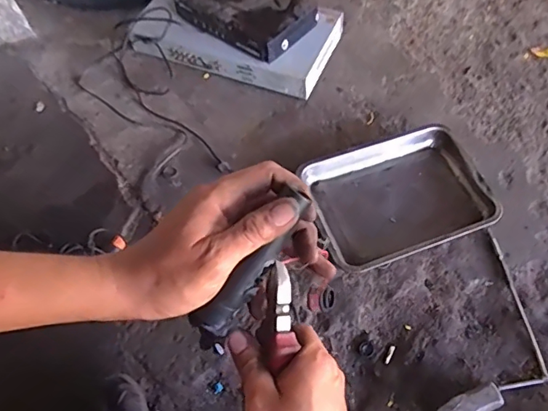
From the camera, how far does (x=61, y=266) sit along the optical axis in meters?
0.349

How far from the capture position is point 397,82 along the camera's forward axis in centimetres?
116.7

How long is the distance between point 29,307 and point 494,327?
73.1 centimetres

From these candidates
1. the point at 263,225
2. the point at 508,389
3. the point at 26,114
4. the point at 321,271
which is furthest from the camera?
the point at 26,114

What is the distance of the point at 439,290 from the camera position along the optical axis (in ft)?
2.800

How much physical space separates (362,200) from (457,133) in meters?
0.278

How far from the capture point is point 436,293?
85.1 cm

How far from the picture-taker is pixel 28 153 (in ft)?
3.592

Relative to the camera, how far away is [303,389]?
32.3cm

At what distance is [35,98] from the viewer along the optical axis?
3.809 feet

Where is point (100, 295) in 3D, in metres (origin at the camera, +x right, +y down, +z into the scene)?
(-0.112, 0.062, 0.344)

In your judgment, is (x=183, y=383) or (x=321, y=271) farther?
(x=183, y=383)

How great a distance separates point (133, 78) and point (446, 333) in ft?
2.826

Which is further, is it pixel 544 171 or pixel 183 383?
pixel 544 171

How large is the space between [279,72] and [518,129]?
548 mm

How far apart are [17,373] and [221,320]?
0.646 meters

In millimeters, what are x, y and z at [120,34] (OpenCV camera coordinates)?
(-331, -375, 1249)

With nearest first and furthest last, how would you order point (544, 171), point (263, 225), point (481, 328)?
point (263, 225)
point (481, 328)
point (544, 171)

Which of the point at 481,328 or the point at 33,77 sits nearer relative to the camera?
the point at 481,328

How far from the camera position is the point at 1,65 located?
124.0 centimetres

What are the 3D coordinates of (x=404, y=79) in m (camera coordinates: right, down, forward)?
(0.316, -0.296, 1.170)

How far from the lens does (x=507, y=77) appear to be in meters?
1.143

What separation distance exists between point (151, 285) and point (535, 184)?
892 mm
